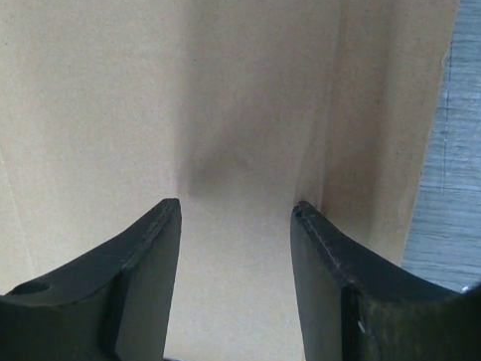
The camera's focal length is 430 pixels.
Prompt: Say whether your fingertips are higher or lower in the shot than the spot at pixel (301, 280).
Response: higher

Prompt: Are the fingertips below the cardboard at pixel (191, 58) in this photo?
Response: yes

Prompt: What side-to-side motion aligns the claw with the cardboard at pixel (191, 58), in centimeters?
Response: left by 1.1

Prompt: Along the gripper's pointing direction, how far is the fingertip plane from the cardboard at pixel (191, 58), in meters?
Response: 0.023

